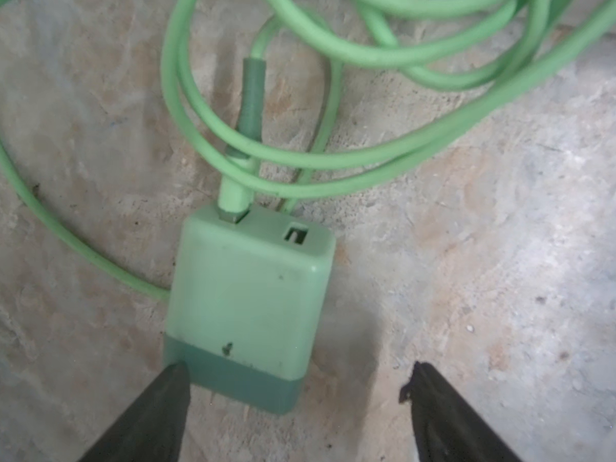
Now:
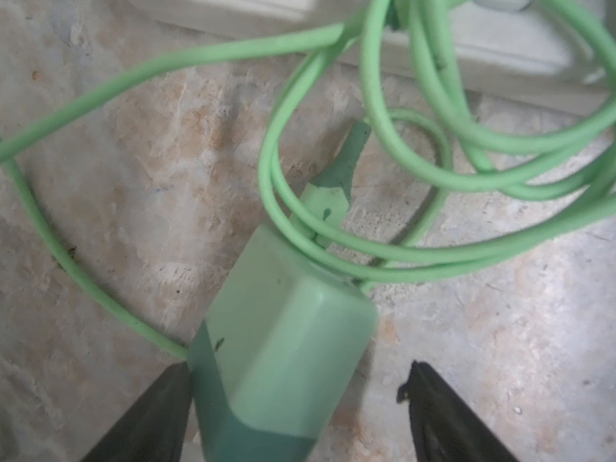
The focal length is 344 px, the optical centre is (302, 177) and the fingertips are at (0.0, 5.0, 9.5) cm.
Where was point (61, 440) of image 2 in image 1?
[36, 371]
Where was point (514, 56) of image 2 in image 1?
out of view
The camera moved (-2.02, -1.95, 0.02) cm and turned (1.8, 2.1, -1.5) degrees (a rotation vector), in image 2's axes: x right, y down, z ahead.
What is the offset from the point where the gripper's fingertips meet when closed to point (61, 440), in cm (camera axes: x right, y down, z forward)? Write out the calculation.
In image 1: (36, 371)
Lens distortion: small
Corrected for the turn = (36, 371) rotated by (-1.8, -2.1, 1.5) degrees = (5, 384)
Parallax in x = 5 - 61 = -56 px
Pixels from centre = 5 - 302 = -297 px
Depth = (focal length * move right - pixels from centre * move ahead) / parallax = (344 * (-2.02) - (-297) * 0.02) / (-56) = (-694.88 - (-5.94)) / (-56) = -688.94 / (-56) = 12.3 cm
Right of the camera: about -8.6 cm
Down from the camera: about 8.8 cm
Offset = (right, down, depth) - fingertips = (-8.6, 8.8, 12.3) - (0.0, 5.0, 9.5) = (-8.6, 3.8, 2.8) cm
If I closed now, would that point be between the fingertips? no
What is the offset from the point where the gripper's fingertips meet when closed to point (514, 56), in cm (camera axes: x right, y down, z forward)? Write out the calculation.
In image 1: out of view, so can't triangulate
Estimated depth: about 7.8 cm
Right of the camera: about 4.9 cm
Down from the camera: about -2.6 cm
Offset = (right, down, depth) - fingertips = (4.9, -2.6, 7.8) - (0.0, 5.0, 9.5) = (4.9, -7.6, -1.7) cm
If I closed now, would that point be between the fingertips? no
